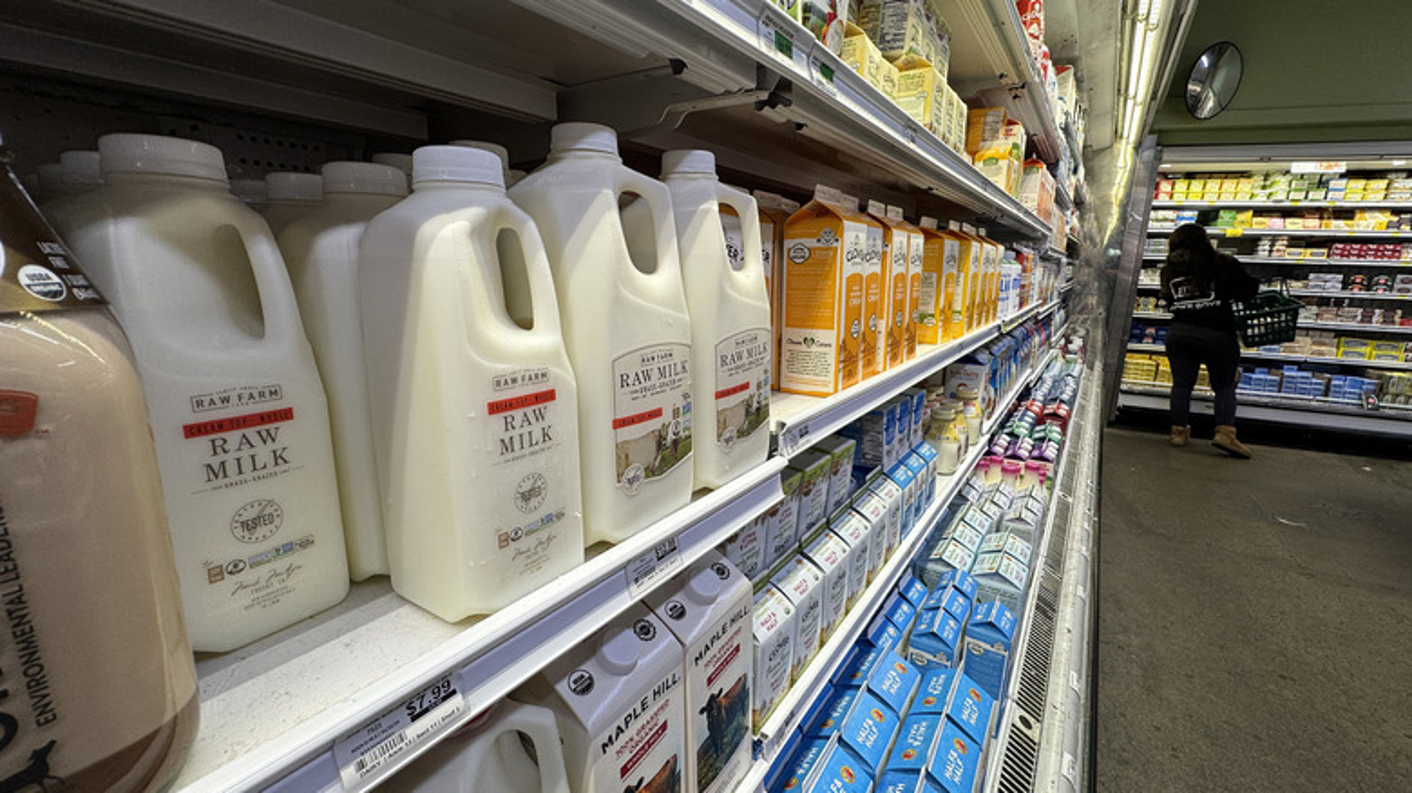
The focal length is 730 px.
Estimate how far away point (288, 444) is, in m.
0.343
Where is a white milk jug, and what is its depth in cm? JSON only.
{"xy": [218, 388], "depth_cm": 32.2}
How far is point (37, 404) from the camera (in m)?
0.246
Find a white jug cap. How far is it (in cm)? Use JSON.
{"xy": [160, 156], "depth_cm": 31.3}
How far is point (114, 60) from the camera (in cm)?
39.7
